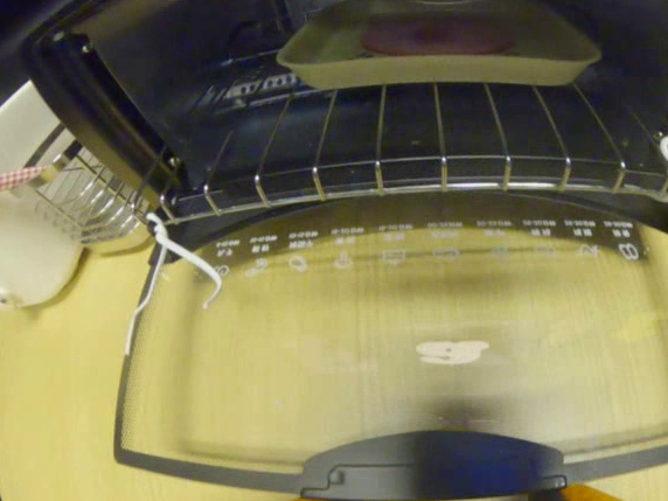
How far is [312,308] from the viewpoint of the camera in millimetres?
184

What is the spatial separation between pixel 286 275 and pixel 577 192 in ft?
0.504

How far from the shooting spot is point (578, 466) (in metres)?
0.106

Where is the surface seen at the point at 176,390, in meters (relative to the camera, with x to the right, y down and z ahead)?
(-0.094, 0.082, 0.185)

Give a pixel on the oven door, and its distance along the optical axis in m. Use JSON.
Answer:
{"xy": [435, 346], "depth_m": 0.156}

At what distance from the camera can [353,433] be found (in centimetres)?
14.6

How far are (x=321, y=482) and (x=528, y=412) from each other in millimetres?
93

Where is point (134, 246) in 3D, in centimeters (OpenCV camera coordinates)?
(-15.4, -1.1, 25.8)

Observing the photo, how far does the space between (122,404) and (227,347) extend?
3.81 inches

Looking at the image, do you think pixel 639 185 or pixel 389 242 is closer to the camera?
pixel 639 185

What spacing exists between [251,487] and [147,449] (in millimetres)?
78

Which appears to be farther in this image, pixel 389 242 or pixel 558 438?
pixel 389 242

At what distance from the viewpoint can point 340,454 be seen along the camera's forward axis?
109 mm

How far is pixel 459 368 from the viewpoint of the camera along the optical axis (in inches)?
5.80

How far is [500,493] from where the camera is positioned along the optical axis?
0.084 m

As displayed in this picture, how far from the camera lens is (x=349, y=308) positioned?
0.583 feet

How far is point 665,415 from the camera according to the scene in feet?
0.338

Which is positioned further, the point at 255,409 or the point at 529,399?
the point at 255,409
